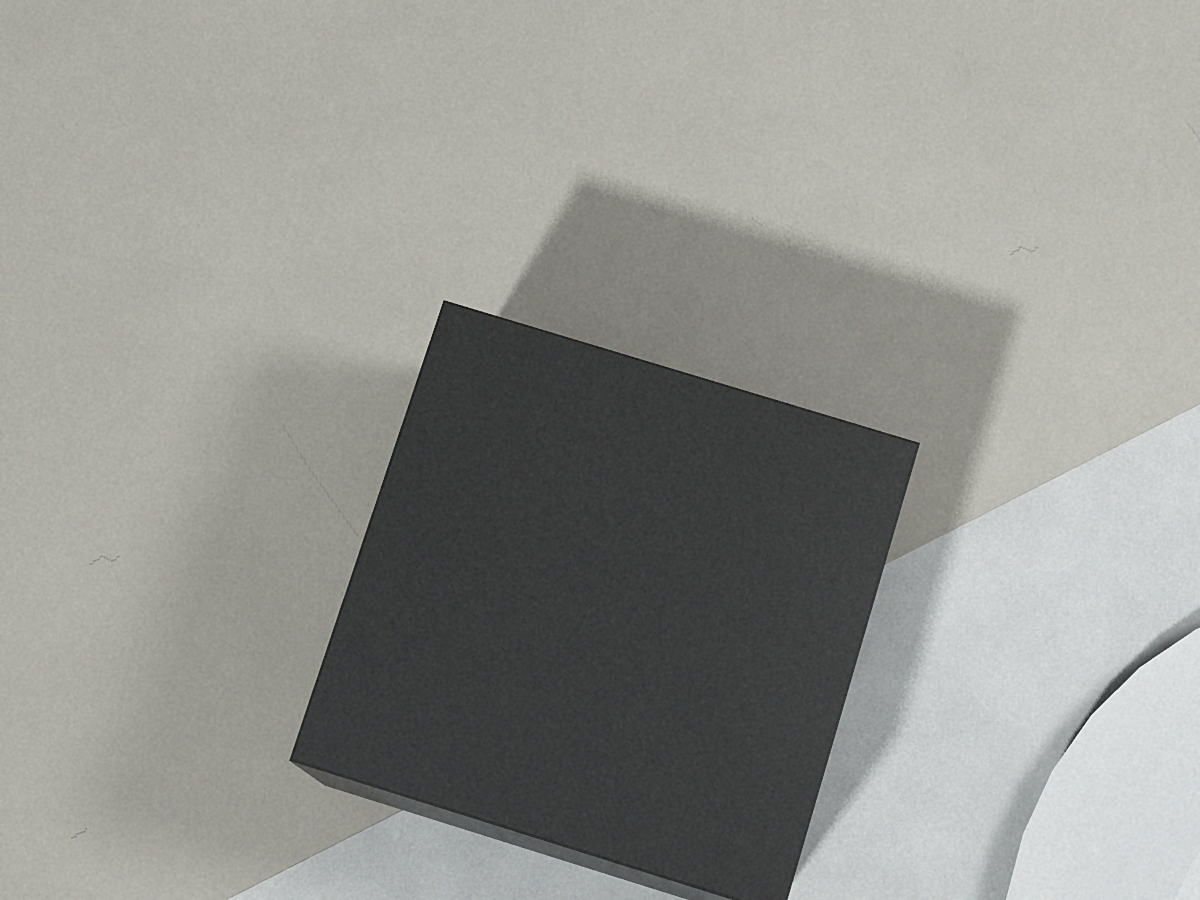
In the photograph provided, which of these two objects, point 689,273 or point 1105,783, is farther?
point 689,273

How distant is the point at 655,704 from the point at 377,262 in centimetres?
19.2

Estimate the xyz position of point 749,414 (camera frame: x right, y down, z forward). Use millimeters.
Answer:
(41, -10, 679)

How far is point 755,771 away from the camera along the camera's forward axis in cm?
65.8

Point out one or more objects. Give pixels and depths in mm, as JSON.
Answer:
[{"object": "box", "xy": [606, 611], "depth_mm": 667}]

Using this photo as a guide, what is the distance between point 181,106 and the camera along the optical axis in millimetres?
789

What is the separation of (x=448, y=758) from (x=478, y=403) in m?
0.097

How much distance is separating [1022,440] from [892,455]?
0.339 feet

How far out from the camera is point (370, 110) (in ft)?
2.588

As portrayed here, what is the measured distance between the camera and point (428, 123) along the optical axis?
31.02 inches

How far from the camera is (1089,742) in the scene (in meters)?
0.728

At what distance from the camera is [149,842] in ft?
2.430

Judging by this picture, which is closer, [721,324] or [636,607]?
[636,607]

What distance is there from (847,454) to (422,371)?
118 millimetres

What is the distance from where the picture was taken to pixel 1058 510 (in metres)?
0.761

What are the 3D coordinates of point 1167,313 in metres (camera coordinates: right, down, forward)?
(0.177, -0.043, 0.774)

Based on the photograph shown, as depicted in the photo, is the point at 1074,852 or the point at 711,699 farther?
the point at 1074,852

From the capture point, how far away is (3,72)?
2.598 feet
